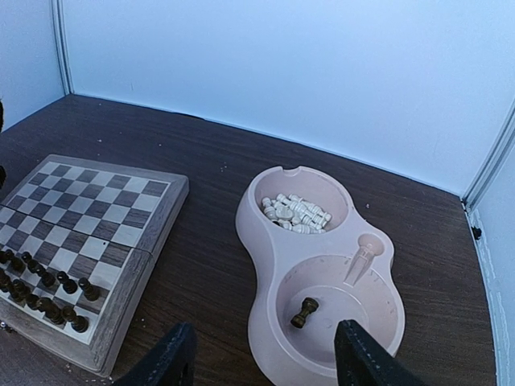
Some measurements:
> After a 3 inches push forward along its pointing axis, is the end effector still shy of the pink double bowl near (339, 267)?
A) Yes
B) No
A
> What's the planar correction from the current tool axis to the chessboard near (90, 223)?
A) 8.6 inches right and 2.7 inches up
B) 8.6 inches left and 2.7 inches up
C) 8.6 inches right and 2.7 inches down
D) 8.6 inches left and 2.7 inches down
D
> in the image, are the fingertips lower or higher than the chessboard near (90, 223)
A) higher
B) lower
B
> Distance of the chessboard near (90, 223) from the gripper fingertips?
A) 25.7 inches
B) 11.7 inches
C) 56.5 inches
B
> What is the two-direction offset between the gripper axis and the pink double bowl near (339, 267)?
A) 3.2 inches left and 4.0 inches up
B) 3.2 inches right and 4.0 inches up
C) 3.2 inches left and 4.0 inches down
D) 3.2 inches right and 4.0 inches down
D
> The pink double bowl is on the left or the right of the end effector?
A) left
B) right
B
